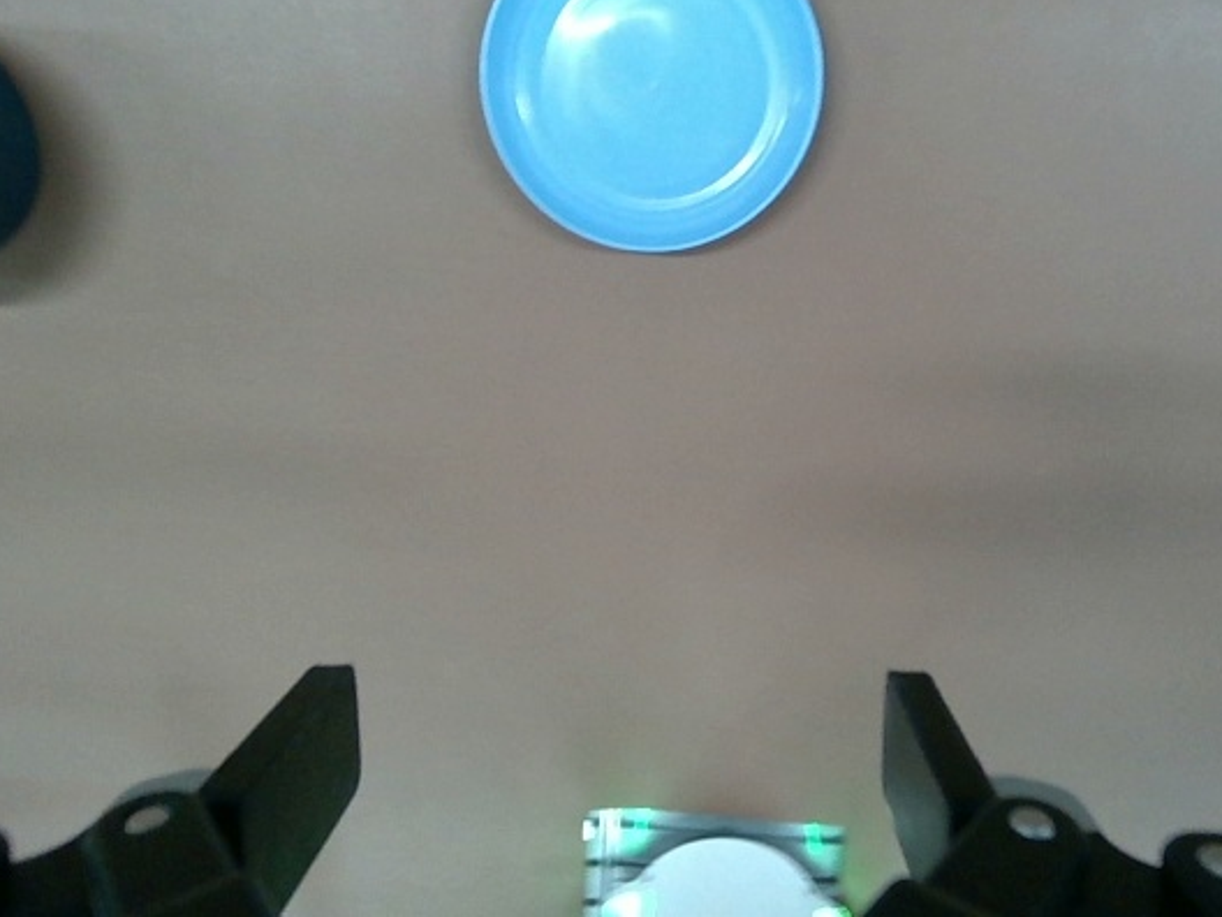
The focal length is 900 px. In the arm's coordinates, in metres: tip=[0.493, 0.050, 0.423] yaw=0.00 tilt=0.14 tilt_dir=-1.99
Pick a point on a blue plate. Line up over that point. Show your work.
Blue plate: pixel (653, 38)
Going straight down, the gripper lands at: (701, 298)
Offset right in the image: about -0.027 m
Offset up in the image: about 0.158 m
Image right, in the arm's axes = (cos(yaw), sin(yaw)) = (cos(0.00), sin(0.00)) = (1.000, 0.000)
Image up, in the arm's axes = (-sin(yaw), cos(yaw)) = (0.000, 1.000)
Move = offset right * image right + offset up * image up = -0.027 * (1.000, 0.000) + 0.158 * (0.000, 1.000) = (-0.027, 0.158) m
Goal = tip + move = (0.493, 0.050) + (-0.027, 0.158) = (0.466, 0.208) m
Length of the move = sqrt((-0.027)^2 + 0.158^2) = 0.160 m
Lined up already (within 0.02 m)? 0.160 >= 0.02, so no
